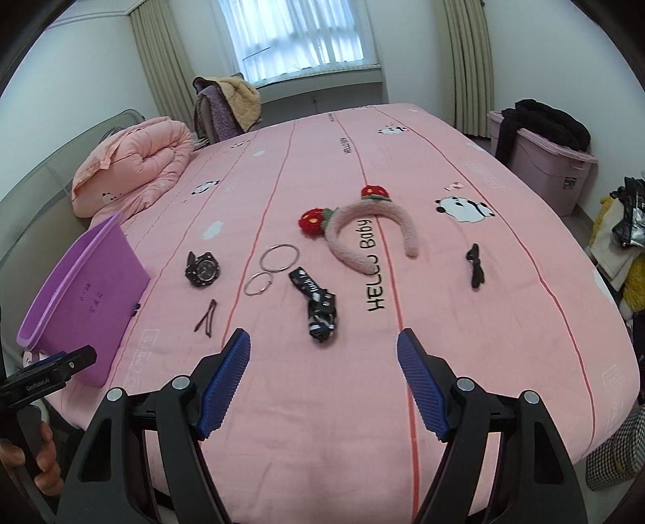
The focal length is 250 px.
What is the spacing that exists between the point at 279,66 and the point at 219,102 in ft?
4.66

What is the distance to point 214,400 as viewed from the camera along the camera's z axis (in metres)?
0.07

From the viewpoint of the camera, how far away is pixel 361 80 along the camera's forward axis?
1892 millimetres

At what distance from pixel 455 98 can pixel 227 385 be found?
2635mm

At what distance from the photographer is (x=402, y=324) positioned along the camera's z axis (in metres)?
0.30

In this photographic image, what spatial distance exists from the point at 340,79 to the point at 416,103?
78.7 centimetres

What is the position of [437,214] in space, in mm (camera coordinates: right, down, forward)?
(212, -114, 419)

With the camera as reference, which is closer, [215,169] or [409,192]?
[409,192]

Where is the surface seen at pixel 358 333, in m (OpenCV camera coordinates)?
(0.043, 0.073, 0.302)

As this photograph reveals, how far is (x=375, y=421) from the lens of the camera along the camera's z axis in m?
0.22

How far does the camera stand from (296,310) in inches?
13.69

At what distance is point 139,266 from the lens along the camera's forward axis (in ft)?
1.53

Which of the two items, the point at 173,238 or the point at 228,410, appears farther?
the point at 173,238

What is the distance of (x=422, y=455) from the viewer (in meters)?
0.18

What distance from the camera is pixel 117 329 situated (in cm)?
36.9

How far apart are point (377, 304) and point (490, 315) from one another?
157mm

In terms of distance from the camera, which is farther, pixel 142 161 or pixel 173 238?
pixel 142 161
